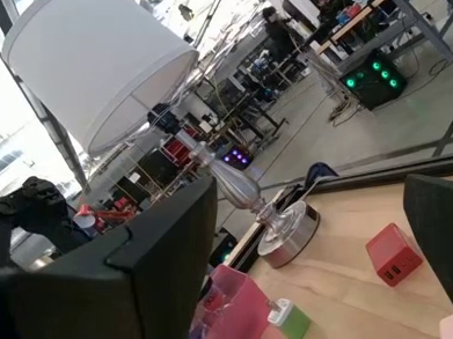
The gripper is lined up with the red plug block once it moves 10.8cm right and 21.0cm down.
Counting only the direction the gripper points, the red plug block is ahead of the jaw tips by 22.3cm.
